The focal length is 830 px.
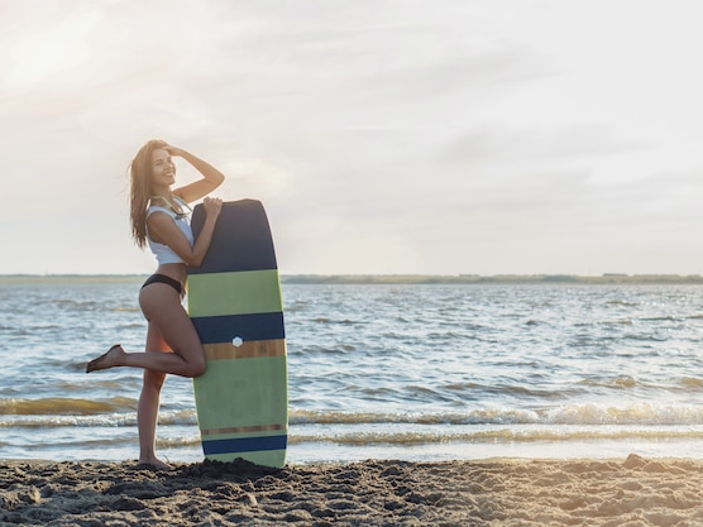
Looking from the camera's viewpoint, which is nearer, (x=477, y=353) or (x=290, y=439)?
(x=290, y=439)

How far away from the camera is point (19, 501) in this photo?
4245 millimetres

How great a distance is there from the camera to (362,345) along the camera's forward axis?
15999 millimetres

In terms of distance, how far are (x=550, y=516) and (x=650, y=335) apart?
683 inches

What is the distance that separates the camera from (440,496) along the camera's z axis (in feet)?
14.1

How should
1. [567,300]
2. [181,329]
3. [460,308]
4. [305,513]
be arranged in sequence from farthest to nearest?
1. [567,300]
2. [460,308]
3. [181,329]
4. [305,513]

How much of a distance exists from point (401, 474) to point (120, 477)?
1.63m

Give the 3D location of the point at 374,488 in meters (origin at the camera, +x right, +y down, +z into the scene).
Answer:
(0.13, 1.23, 4.56)

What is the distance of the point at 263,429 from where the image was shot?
17.0 feet

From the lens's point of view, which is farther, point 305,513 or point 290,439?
point 290,439

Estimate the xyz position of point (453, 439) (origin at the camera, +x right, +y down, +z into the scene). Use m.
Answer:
(0.91, 1.57, 7.45)

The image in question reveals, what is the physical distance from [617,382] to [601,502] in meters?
7.39

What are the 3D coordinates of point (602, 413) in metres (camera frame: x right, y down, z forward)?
(2.60, 1.56, 8.59)

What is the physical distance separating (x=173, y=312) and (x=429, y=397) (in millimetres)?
5438

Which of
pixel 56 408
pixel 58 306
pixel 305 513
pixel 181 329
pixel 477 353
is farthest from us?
pixel 58 306

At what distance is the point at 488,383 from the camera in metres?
10.8

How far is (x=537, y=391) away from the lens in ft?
33.7

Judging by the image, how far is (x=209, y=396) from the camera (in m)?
5.15

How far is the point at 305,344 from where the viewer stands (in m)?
16.4

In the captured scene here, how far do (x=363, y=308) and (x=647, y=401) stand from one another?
79.8ft

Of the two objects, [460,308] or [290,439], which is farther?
[460,308]

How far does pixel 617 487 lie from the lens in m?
4.43

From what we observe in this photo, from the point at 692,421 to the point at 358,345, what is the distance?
828cm
